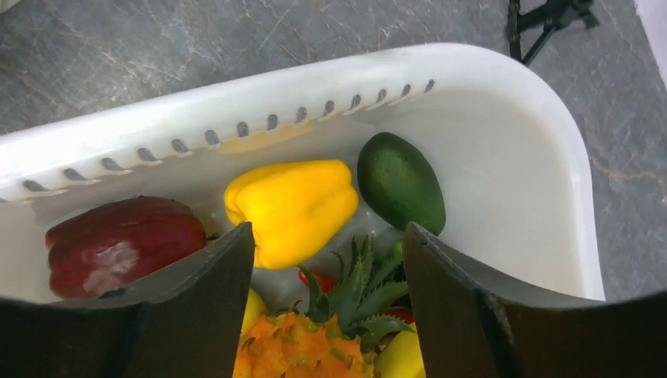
If the gripper had to move its fingertip point to the yellow pepper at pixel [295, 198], what x, y, z displacement in m along the camera axes (x right, y down, z forward) would that be? -> (-0.022, -0.011, 0.070)
In m, what are the coordinates of the pineapple in a camera-aligned frame (x right, y down, z forward) whose origin is the gripper's fingertip point? -> (-0.007, 0.063, 0.025)
